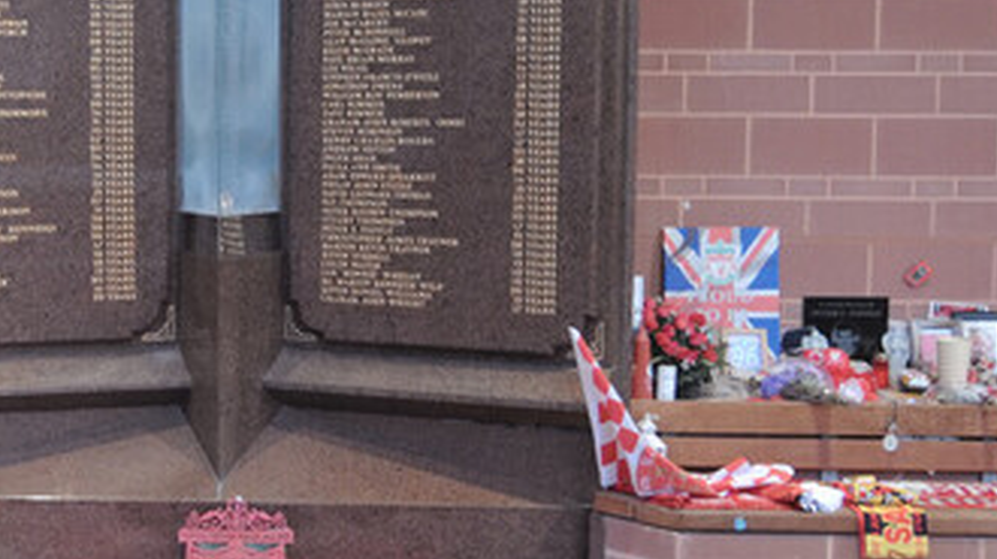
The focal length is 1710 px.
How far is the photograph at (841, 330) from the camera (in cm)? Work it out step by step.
Endpoints: (802, 325), (889, 325)
Actual size ≈ 31.0 cm
Size in the image = 889 - 802 = 87 px
Distance from the camera = focal length · actual size / size in the image = 1710 · 31.0 / 87 = 609.3 cm
